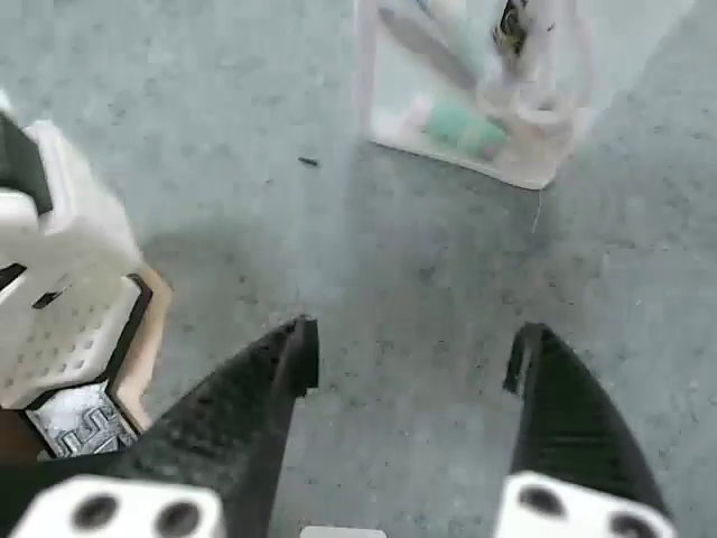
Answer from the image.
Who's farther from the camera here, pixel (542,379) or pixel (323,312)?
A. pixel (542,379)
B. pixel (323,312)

B

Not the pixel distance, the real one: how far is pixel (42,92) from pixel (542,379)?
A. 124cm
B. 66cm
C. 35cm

C

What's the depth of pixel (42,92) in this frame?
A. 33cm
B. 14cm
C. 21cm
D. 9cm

A

